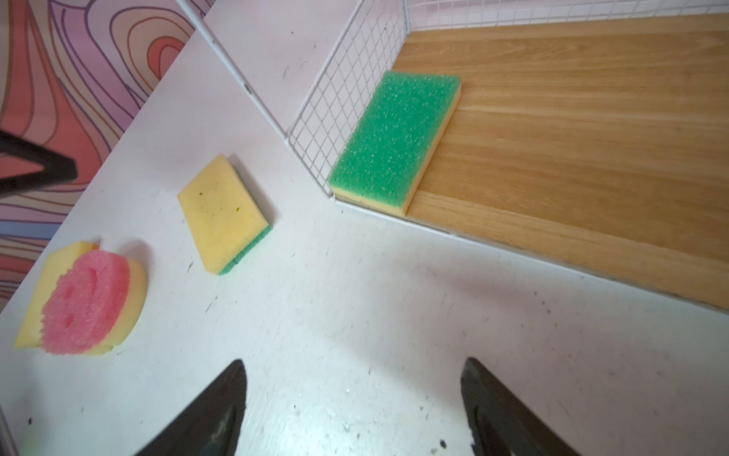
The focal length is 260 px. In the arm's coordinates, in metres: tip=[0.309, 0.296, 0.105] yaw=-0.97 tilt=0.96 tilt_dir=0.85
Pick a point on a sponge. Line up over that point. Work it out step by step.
Sponge: pixel (376, 176)
Where the gripper would land: (397, 368)
Gap right in the picture ≈ -0.003 m
Gap up in the picture ≈ 0.126 m
Picture right, in the arm's axes = (cos(yaw), sin(yaw)) = (cos(-0.97), sin(-0.97)) = (0.565, -0.825)
Picture up, in the arm's axes = (-sin(yaw), cos(yaw)) = (0.825, 0.565)
Move = gap right × picture right + gap up × picture up = -0.003 × (0.565, -0.825) + 0.126 × (0.825, 0.565) = (0.102, 0.074) m
Goal = tip + move = (0.309, 0.296) + (0.102, 0.074) = (0.411, 0.370) m
Distance to move = √(0.102² + 0.074²) = 0.126 m
Lined up before moving (within 0.02 m)? 0.126 ≥ 0.02, so no
